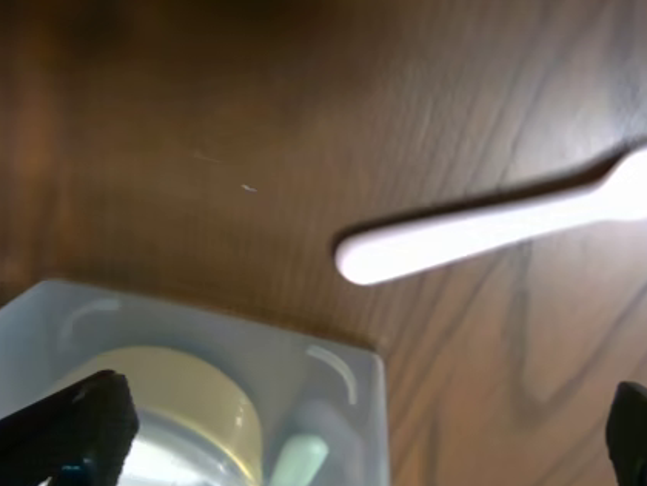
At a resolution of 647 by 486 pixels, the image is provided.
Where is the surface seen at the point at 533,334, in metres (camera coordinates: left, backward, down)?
(-0.093, -0.215, 0.040)

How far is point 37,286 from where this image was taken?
23.2 centimetres

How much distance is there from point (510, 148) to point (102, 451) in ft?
0.51

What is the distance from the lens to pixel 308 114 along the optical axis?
0.610 ft

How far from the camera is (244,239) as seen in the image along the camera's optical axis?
21.5 centimetres

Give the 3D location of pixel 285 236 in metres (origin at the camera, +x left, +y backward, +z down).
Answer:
(0.015, -0.211, -0.003)

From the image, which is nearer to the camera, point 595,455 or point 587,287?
point 587,287

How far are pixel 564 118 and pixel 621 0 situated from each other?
40 mm

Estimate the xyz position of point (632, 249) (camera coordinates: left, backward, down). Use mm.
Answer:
(-123, -189, 3)

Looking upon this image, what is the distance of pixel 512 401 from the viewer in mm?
234

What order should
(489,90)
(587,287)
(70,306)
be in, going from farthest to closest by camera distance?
1. (70,306)
2. (587,287)
3. (489,90)

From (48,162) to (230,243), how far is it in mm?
80

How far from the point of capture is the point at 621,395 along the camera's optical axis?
8.8cm

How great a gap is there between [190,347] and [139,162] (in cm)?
7.9

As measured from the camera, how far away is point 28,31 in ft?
0.62

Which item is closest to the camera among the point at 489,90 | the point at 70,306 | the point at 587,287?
the point at 489,90

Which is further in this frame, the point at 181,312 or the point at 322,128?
the point at 181,312

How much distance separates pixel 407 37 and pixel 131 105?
107 mm

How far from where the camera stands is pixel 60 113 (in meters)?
0.20

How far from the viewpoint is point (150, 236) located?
8.73 inches

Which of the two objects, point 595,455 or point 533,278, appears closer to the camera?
point 533,278

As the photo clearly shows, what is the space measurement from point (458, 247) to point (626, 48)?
0.09 m

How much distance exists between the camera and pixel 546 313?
209 millimetres
